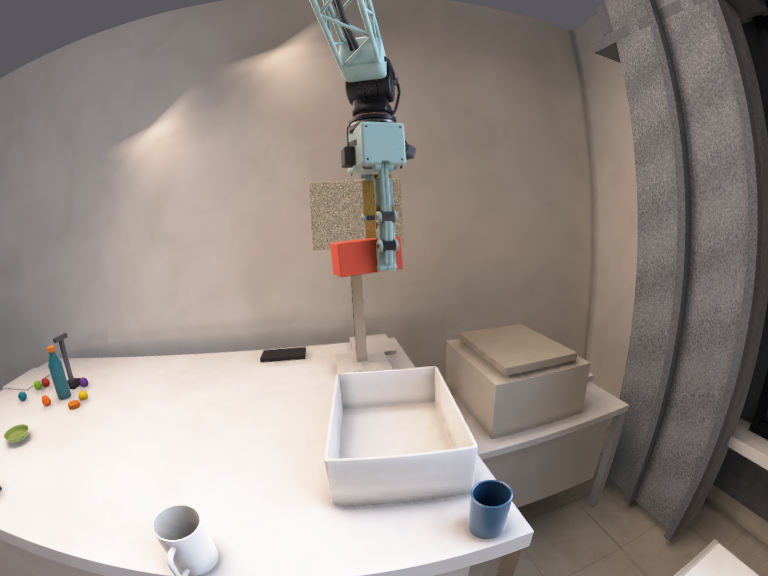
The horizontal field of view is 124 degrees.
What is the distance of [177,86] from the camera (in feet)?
4.695

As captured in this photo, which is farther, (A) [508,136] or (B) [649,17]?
(A) [508,136]

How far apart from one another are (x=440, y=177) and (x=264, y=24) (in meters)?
1.295

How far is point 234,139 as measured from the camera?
155.2 centimetres

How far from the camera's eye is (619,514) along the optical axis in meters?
1.172

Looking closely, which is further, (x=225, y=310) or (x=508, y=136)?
(x=508, y=136)

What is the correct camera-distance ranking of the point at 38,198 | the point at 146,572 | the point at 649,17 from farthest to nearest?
the point at 38,198 > the point at 649,17 > the point at 146,572

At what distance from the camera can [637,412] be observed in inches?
49.17

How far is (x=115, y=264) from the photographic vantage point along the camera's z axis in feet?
5.010

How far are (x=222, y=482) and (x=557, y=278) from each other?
6.697 feet

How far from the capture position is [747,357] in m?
0.725

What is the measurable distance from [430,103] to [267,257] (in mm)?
1171

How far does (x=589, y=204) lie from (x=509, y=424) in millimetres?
1601

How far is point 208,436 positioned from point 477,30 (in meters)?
2.359

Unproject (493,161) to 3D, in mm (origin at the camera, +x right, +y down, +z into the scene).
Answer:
(608, -702, 1816)

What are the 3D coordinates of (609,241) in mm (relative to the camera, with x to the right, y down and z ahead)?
(1406, -290, 1885)

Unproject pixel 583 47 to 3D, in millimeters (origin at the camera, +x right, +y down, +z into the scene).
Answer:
(1327, -1600, 1707)

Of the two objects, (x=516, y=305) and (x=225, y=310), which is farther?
(x=516, y=305)

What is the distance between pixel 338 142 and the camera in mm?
1653

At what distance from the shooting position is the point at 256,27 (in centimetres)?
144.9

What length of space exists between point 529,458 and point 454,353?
537 mm

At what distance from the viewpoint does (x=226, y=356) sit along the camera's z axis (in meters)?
1.520

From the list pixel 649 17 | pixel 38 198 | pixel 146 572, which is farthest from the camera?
pixel 38 198
